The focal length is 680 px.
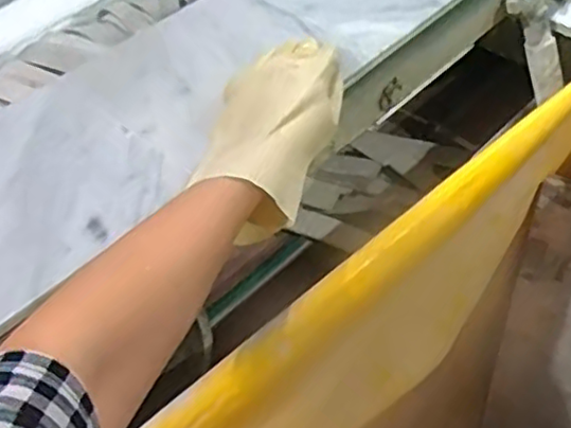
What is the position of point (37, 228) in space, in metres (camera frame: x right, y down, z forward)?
(-0.170, 0.009, 0.485)

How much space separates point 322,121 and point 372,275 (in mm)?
126

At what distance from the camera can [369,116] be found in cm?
61.1

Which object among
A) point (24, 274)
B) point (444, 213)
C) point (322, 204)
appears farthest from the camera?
point (322, 204)

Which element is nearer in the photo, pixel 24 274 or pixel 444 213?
pixel 24 274

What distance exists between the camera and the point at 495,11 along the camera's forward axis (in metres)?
0.695

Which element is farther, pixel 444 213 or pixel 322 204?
pixel 322 204

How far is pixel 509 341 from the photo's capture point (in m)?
0.863

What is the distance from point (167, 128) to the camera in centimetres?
55.2

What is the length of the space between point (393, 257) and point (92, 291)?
9.92 inches

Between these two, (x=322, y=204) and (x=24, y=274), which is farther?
(x=322, y=204)

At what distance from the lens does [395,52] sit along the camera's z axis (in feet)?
1.982

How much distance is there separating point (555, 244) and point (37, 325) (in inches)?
23.09

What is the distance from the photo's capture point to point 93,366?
32.8 cm

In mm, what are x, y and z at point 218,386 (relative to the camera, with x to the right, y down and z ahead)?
(-45, 120, 485)

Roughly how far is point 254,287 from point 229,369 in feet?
1.071

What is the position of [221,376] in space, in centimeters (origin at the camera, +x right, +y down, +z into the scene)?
(-4.3, 11.4, 48.7)

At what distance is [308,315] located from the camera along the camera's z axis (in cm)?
50.5

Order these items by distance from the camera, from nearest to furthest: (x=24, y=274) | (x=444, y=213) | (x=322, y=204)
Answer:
(x=24, y=274), (x=444, y=213), (x=322, y=204)

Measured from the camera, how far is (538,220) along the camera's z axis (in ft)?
2.412

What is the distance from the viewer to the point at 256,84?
50.6 cm

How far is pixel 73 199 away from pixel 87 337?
0.633ft

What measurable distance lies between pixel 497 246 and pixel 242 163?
362mm
